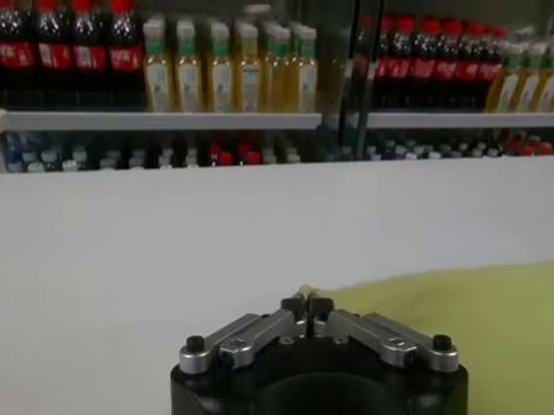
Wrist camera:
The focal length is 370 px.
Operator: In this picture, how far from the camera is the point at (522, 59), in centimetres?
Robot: I'd say 108.2 centimetres.
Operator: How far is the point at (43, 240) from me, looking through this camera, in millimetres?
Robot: Its depth is about 302 millimetres.
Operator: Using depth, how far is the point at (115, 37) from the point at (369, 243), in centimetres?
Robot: It's about 76.6 centimetres.
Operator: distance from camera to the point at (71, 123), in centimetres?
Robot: I'd say 85.2 centimetres.
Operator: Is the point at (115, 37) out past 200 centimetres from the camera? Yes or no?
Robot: No
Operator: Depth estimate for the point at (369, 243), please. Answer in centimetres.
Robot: 32.9 centimetres from the camera.
